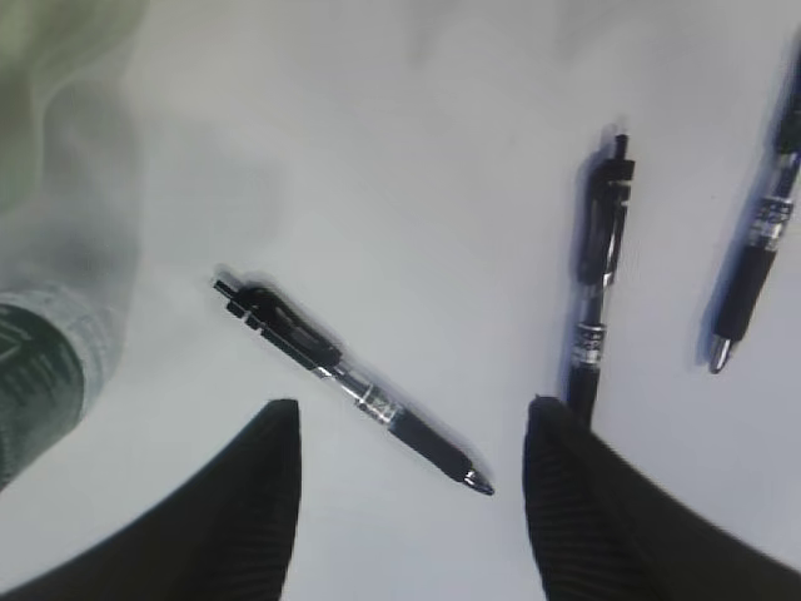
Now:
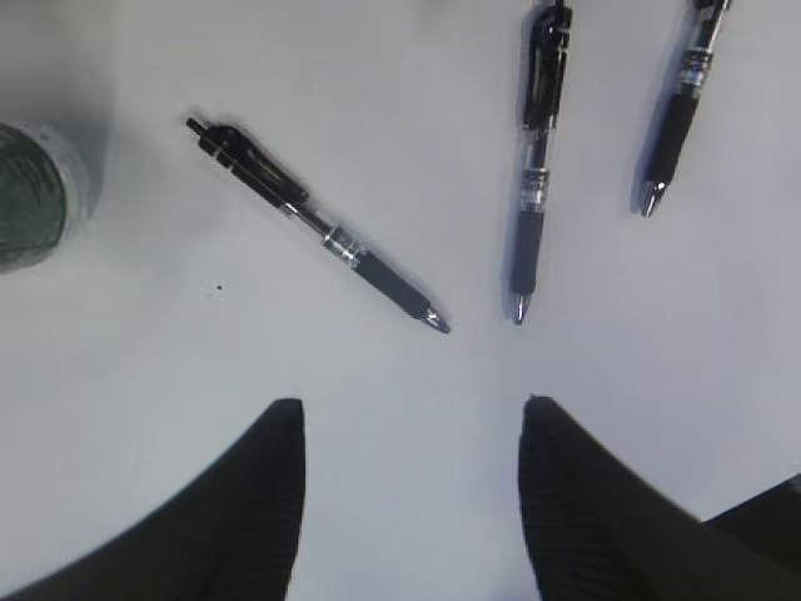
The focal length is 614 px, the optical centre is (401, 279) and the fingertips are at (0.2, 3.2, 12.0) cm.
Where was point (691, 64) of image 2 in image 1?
[769, 215]
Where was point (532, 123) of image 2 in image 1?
[587, 278]
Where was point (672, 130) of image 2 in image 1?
[745, 283]
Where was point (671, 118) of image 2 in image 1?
[744, 270]
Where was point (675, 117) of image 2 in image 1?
[748, 269]
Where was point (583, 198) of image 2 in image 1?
[643, 354]
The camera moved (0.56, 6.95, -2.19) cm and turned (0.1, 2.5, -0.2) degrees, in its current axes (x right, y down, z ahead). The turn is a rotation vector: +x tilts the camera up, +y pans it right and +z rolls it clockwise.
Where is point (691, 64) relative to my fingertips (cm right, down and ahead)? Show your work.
In image 1: (769, 215)
Lens distortion: small
With the camera's turn undone = (769, 215) rotated by (-0.1, -2.5, 0.2) degrees = (734, 219)
Shift in y = 219 - 64 = 155 px
Pixels from centre = 219 - 279 = -60 px
Depth = (focal length * move down - pixels from centre * move ahead) / shift = (614 * 6.95 - (-60) * (-2.19)) / 155 = (4267.3 - 131.4) / 155 = 4135.9 / 155 = 26.7 cm
Right of the camera ≈ 12.4 cm
Down from the camera ≈ -9.2 cm
Offset = (right, down, depth) - fingertips = (12.4, -9.2, 26.7) - (0.2, 3.2, 12.0) = (12.2, -12.4, 14.7) cm
If I closed now, would that point be between the fingertips? no
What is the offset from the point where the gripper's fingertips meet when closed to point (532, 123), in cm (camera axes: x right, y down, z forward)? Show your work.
In image 1: (587, 278)
Lens distortion: small
With the camera's turn undone = (587, 278) rotated by (-0.1, -2.5, 0.2) degrees = (558, 280)
Shift in y = 280 - 123 = 157 px
Pixels from centre = 280 - 279 = 1 px
Depth = (focal length * move down - pixels from centre * move ahead) / shift = (614 * 6.95 - 1 * (-2.19)) / 157 = (4267.3 - (-2.19)) / 157 = 4269.49 / 157 = 27.2 cm
Right of the camera = (x - centre x) * depth / focal length = (532 - 401) * 27.2 / 614 = 5.8 cm
Down from the camera = (y - centre y) * depth / focal length = (123 - 279) * 27.2 / 614 = -6.9 cm
Offset = (right, down, depth) - fingertips = (5.8, -6.9, 27.2) - (0.2, 3.2, 12.0) = (5.6, -10.1, 15.2) cm
If I closed now, would that point be between the fingertips? no
